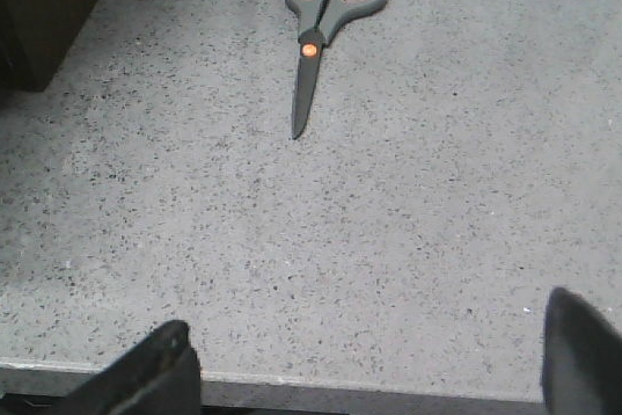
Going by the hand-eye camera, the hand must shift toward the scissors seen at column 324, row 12 up.
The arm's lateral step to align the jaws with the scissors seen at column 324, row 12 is four centimetres left.
